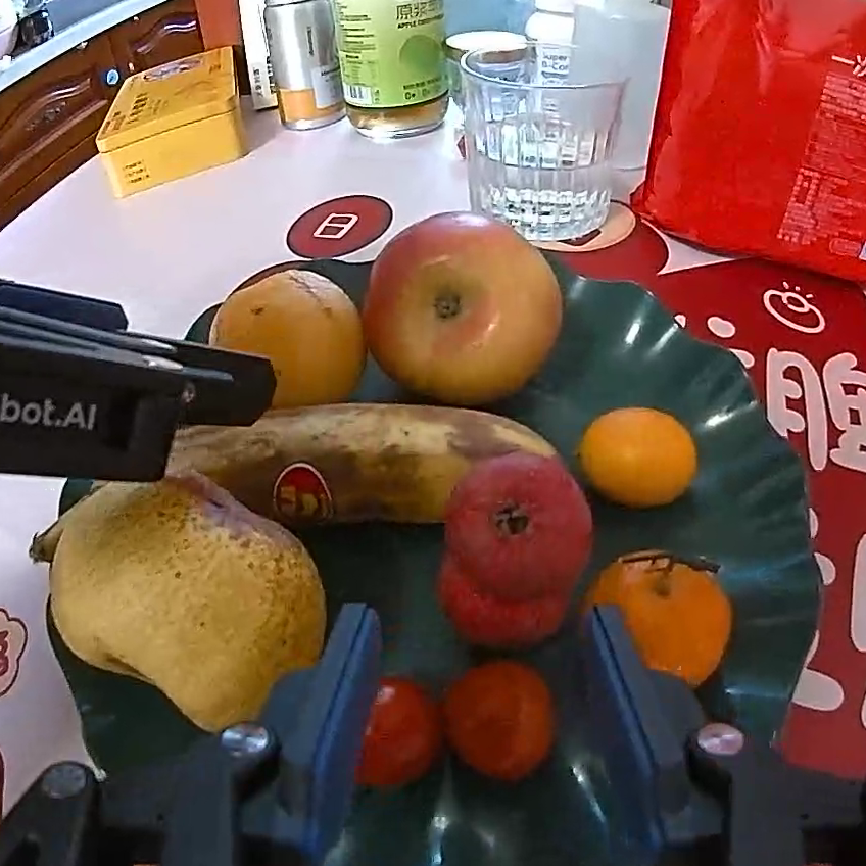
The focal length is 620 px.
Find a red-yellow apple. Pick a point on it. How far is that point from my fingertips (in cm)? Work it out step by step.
Where the fingertips would meet: at (484, 629), depth ≈ 12.9 cm
Red-yellow apple: at (463, 305), depth ≈ 18.8 cm
Ahead = object depth - fingertip depth = 18.8 - 12.9 = 5.9 cm
Right of the fingertips ≈ -0.6 cm
Down from the fingertips ≈ -8.3 cm
Distance = sqrt(ahead^2 + right^2 + down^2) = sqrt(5.9^2 + (-0.6)^2 + (-8.3)^2) = 10.2 cm
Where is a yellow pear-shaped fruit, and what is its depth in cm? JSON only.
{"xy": [184, 591], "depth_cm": 11.7}
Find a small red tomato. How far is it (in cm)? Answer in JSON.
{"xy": [405, 729], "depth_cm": 13.8}
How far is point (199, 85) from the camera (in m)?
0.363
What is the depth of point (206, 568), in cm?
12.1
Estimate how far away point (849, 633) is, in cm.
17.4
